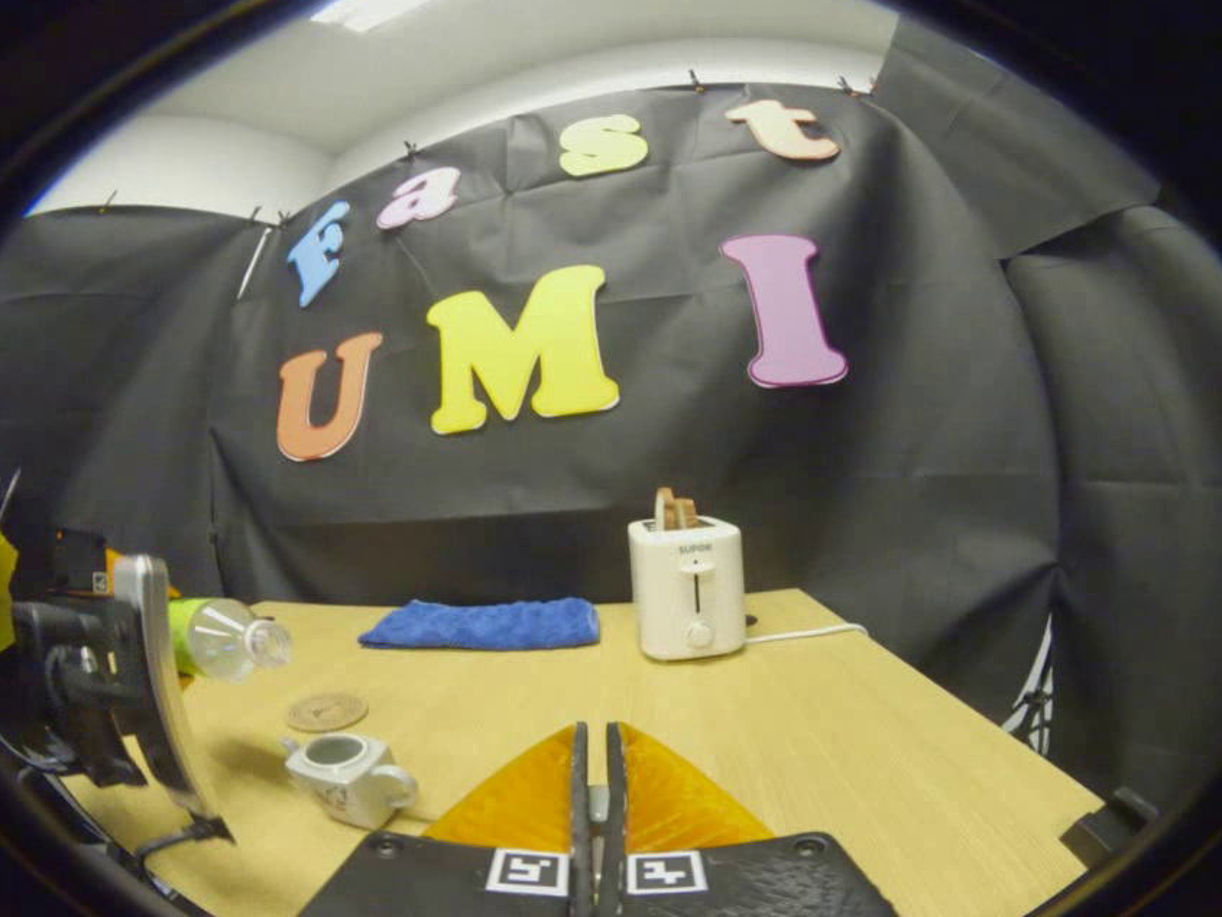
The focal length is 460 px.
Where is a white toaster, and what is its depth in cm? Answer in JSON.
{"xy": [687, 560], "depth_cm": 49.3}
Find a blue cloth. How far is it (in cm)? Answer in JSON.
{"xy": [519, 625], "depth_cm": 64.9}
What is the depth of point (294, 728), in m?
0.333
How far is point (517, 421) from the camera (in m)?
0.784
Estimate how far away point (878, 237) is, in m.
0.542
